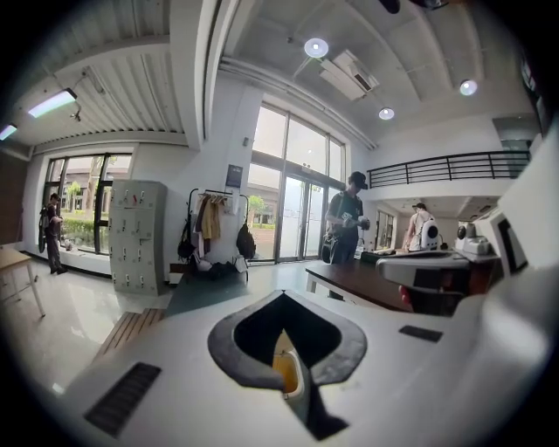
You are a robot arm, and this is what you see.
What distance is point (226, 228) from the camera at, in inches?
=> 98.3
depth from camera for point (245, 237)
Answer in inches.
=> 92.4
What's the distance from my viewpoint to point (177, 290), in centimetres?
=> 148.3
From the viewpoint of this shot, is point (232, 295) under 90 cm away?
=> nope
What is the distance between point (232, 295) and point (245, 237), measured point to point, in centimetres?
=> 101.7
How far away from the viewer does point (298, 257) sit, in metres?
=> 3.761
